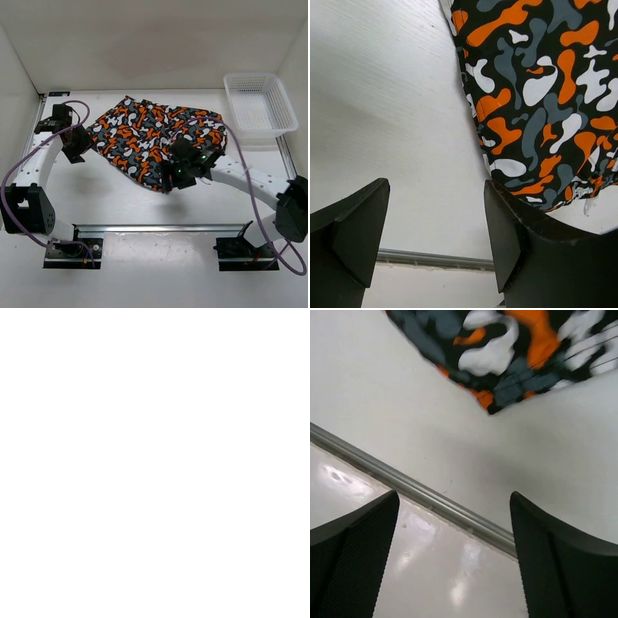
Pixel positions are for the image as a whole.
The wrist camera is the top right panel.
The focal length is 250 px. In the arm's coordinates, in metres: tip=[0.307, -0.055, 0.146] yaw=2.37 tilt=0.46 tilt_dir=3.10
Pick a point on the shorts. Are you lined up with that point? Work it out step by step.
Shorts: pixel (552, 96)
Going straight down, the gripper lands at: (393, 103)
Gap right in the image ≈ 0.175 m
Gap up in the image ≈ -0.005 m (as if seen from straight overhead; perspective puts the point's pixel above the landing spot)
Image right, in the arm's axes = (cos(yaw), sin(yaw)) = (cos(2.37), sin(2.37)) = (-0.717, 0.697)
Image up, in the arm's axes = (-sin(yaw), cos(yaw)) = (-0.697, -0.717)
Move = gap right * image right + gap up * image up = 0.175 * (-0.717, 0.697) + (-0.005) * (-0.697, -0.717) = (-0.122, 0.126) m
New position = tip + move = (0.307, -0.055) + (-0.122, 0.126) = (0.185, 0.071) m
Length of the move = sqrt((-0.122)^2 + 0.126^2) = 0.175 m
Lined up (within 0.02 m)? 0.175 >= 0.02, so no
